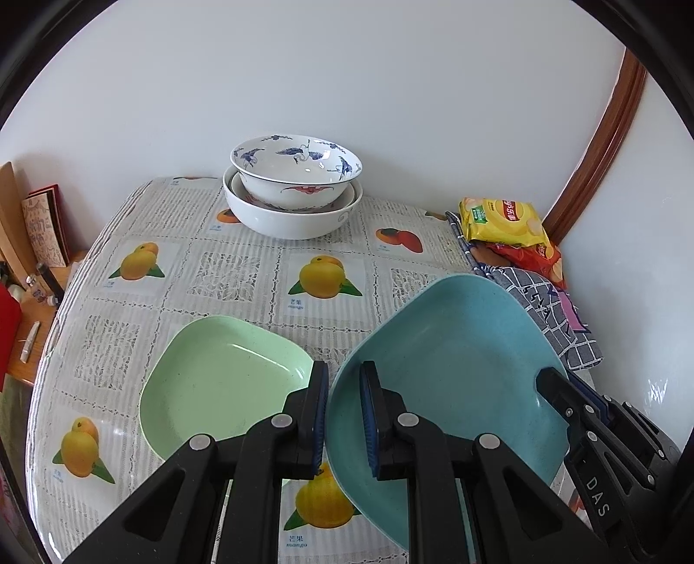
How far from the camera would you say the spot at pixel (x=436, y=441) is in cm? Looks like 6.7cm.
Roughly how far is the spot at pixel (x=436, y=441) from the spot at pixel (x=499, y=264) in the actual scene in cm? I'd say 48.1cm.
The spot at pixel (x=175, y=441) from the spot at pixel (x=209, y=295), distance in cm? It comes to 15.9cm.
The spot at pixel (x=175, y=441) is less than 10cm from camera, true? No.
